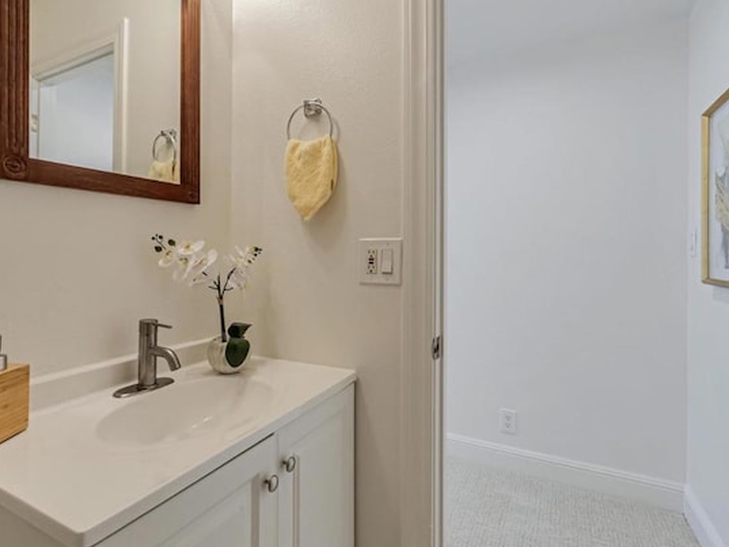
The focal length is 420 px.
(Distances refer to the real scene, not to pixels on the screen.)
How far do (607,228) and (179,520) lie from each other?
88.4 inches

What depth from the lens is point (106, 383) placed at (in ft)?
3.32

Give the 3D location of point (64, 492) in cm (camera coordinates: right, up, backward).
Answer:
(-43, -31, -58)

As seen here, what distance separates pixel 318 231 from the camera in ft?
4.21

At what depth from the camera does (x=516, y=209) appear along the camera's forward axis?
93.2 inches

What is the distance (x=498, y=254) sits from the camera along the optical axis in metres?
2.42

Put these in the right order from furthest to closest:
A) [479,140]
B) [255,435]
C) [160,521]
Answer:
[479,140] → [255,435] → [160,521]

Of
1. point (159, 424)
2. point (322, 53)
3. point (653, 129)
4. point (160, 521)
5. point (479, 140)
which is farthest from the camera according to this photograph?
point (479, 140)

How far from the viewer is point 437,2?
3.79ft

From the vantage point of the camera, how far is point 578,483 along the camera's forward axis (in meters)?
2.25

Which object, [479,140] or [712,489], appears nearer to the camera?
[712,489]

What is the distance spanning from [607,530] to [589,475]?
0.34m

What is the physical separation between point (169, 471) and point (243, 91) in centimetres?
120

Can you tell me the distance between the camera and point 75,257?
0.96 metres

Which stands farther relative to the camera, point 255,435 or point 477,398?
point 477,398

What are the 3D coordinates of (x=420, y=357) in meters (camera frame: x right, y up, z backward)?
(0.15, -0.23, -1.15)

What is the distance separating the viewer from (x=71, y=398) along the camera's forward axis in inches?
36.5

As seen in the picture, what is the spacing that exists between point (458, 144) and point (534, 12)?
722mm

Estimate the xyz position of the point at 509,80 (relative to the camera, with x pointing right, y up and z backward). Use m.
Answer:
(0.81, 1.08, -2.39)

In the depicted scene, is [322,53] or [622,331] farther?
[622,331]

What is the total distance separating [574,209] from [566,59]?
2.63 ft

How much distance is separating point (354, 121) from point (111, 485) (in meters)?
1.05

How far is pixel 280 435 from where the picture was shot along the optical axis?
0.88 metres
